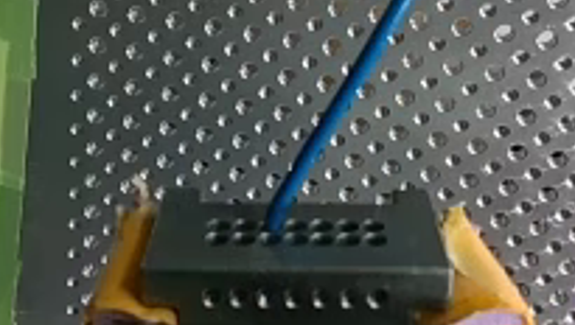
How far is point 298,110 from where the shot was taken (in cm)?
43.3

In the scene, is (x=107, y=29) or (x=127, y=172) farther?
(x=127, y=172)

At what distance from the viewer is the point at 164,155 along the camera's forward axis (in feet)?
1.499

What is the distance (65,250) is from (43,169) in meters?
0.053

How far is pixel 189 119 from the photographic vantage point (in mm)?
444

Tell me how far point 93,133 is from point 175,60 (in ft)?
0.208

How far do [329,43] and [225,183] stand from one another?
0.321 ft

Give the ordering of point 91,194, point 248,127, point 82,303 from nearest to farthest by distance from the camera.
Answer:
point 248,127, point 91,194, point 82,303

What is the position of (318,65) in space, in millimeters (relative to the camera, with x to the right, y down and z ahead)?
(15, -48, 420)

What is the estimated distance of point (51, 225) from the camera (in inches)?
19.15

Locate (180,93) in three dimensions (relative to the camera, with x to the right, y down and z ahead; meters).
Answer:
(-0.056, -0.036, 0.438)

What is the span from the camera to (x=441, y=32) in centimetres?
40.4

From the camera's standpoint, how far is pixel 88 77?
1.447 ft

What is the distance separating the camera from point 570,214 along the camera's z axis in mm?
439

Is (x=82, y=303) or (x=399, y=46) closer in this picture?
(x=399, y=46)

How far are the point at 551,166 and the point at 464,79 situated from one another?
6.5 cm

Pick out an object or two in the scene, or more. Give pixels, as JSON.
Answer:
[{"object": "connector", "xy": [298, 250]}]

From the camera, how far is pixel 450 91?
0.417 meters
